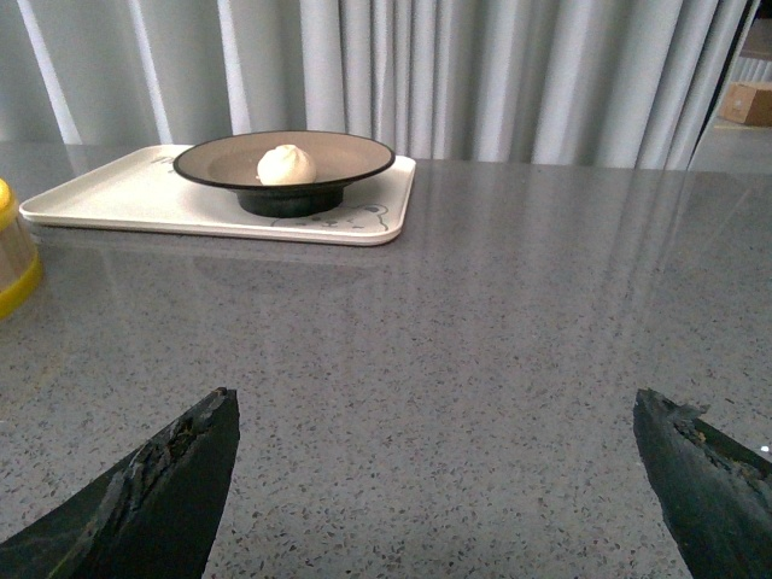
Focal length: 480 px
From fingertips to the bun, what's the distance? Tell me briefly. Around 41 centimetres, I'd say.
